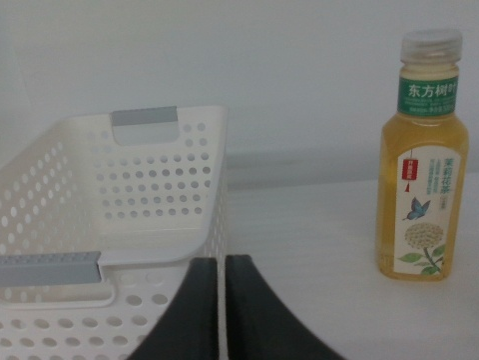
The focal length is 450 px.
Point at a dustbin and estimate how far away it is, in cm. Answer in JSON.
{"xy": [84, 230], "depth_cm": 49.6}
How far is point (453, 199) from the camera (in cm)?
35.1
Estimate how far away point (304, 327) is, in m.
0.082
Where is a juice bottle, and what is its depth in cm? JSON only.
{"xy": [424, 155], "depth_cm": 33.9}
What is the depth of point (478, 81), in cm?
54.8
